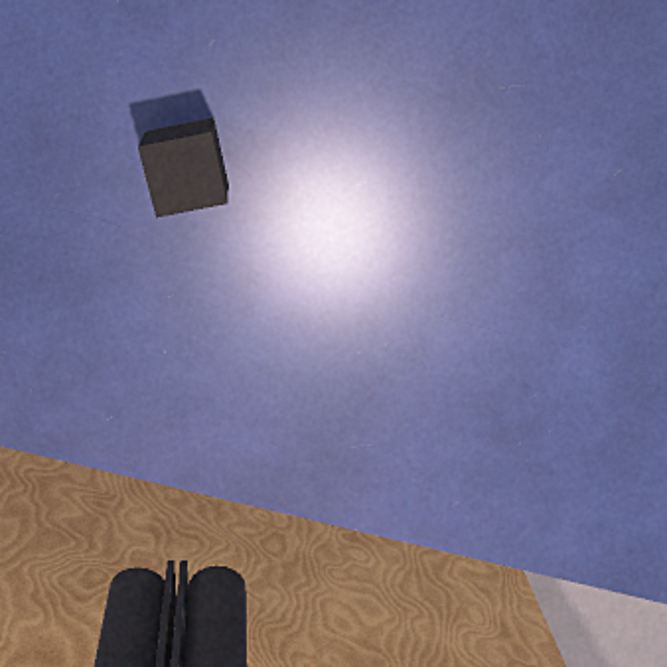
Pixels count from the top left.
Are the gripper fingertips closer than 37 cm to the cube at (184, 168)? Answer in JSON. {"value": true}
Are the gripper fingertips closer than 73 cm to the point at (123, 368)? Answer in JSON. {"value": true}
